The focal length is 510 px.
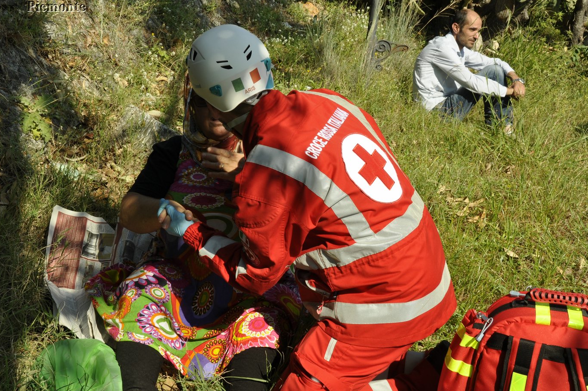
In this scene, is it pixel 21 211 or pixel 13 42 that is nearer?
pixel 21 211

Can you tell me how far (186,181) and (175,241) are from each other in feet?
1.09

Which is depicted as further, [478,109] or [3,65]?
[478,109]

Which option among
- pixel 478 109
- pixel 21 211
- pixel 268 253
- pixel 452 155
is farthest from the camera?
pixel 478 109

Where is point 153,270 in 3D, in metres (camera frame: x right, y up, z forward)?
(-0.68, -0.36, 2.46)

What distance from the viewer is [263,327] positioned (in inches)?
90.2

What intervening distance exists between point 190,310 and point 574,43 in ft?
22.2

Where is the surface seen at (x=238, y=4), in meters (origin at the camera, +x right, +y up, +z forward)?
(-0.68, 2.36, 6.30)

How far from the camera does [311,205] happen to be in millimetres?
1769

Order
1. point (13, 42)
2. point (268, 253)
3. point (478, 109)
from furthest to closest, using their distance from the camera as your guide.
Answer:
point (478, 109) > point (13, 42) > point (268, 253)

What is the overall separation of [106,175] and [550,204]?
3052mm

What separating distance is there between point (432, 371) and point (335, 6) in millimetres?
6142

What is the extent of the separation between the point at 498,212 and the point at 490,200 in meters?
0.11

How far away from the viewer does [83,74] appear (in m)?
3.81

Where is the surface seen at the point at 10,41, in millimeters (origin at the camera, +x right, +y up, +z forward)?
(-1932, 1047, 3447)

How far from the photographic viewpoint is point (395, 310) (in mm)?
1930

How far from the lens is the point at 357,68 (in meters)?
5.04

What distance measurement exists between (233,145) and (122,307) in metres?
0.89

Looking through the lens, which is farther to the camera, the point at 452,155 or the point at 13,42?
the point at 452,155

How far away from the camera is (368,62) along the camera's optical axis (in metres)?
5.18

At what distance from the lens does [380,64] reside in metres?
5.44

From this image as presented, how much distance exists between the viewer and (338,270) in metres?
1.87

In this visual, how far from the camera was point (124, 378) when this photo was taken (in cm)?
210
